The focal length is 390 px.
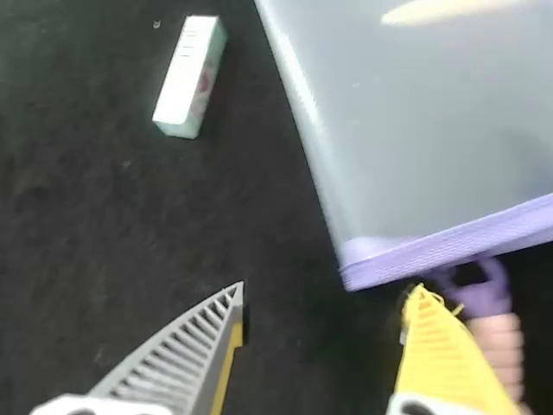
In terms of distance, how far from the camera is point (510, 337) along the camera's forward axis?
132mm

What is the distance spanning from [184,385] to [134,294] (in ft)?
0.345

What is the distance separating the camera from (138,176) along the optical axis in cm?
19.4

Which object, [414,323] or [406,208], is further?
[406,208]

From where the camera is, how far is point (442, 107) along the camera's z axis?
16.5cm

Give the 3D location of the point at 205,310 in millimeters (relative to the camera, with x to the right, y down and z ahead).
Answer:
(-17, 29, 108)

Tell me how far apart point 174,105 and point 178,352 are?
0.405 ft

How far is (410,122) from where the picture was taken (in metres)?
0.166

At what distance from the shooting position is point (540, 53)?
16.0 centimetres

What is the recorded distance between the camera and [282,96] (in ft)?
0.606

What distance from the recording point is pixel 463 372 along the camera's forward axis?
79mm

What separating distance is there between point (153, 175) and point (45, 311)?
0.271 feet

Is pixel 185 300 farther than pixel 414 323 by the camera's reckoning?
Yes

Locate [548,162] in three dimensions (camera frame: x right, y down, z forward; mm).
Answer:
(107, -16, 149)

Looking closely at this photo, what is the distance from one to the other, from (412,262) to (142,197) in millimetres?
126

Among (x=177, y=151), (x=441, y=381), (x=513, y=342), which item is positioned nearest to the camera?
(x=441, y=381)

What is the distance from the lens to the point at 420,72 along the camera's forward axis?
0.171 meters

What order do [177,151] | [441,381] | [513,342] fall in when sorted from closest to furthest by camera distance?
[441,381], [513,342], [177,151]

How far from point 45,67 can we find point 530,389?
0.912 feet

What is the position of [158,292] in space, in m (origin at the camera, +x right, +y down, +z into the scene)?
(-0.049, 0.039, 0.176)

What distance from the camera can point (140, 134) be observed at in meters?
0.200

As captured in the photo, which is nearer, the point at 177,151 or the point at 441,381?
the point at 441,381

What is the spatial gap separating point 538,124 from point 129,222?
18.0 centimetres
